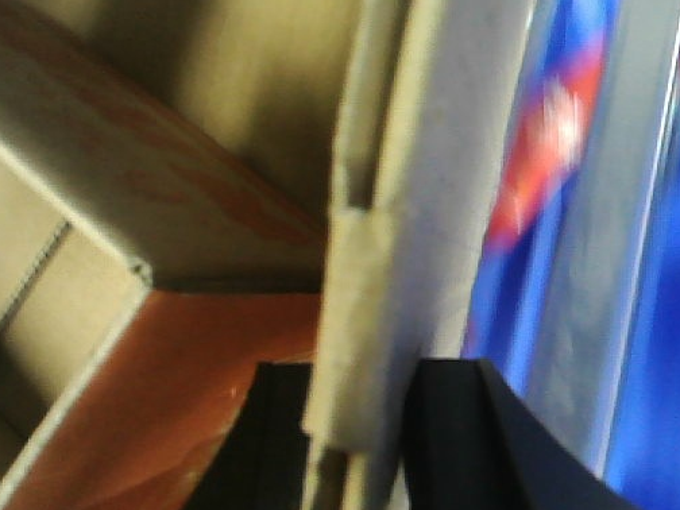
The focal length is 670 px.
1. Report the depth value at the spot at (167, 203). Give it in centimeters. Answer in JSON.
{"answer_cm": 16.3}
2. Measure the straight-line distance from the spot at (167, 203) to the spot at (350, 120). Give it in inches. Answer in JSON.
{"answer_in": 3.9}
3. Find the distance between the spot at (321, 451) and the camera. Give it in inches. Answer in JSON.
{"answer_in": 3.0}
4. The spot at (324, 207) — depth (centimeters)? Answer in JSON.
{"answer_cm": 24.5}
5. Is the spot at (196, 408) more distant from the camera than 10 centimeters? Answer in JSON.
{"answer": true}
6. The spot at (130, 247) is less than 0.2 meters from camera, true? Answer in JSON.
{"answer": true}
